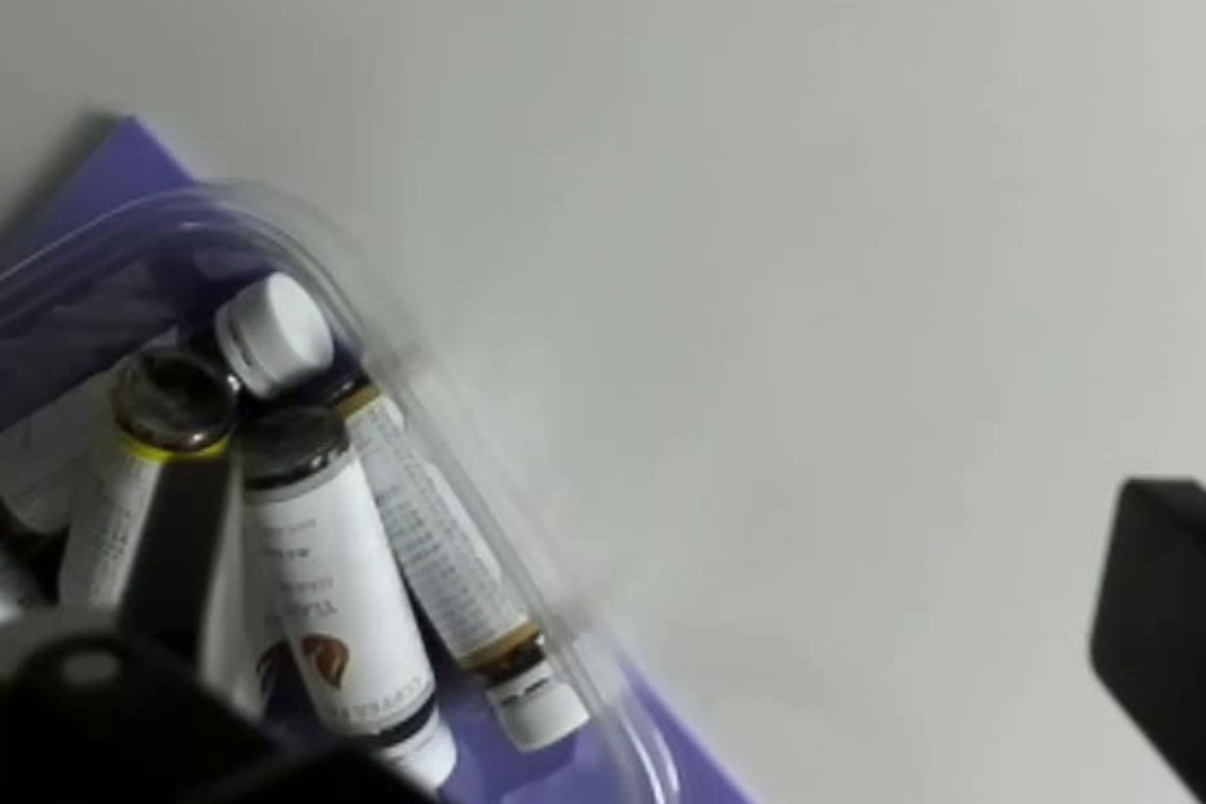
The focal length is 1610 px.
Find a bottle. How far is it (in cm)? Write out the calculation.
Position in the image: (314, 546)
Endpoints: (283, 624), (399, 584)
Size in the image = sqrt((399 - 283)**2 + (624 - 584)**2) = 123 px
Actual size ~ 2.3 cm
Depth = focal length * actual size / size in the image = 1610 * 2.3 / 123 = 30.1 cm
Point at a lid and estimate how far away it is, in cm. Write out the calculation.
Position in the image: (275, 342)
Endpoints: (225, 364), (320, 309)
Size in the image = sqrt((320 - 225)**2 + (364 - 309)**2) = 110 px
Actual size ~ 2.1 cm
Depth = focal length * actual size / size in the image = 1610 * 2.1 / 110 = 30.7 cm
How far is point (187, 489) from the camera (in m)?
0.15
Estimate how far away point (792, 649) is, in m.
0.31
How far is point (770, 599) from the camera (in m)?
0.31
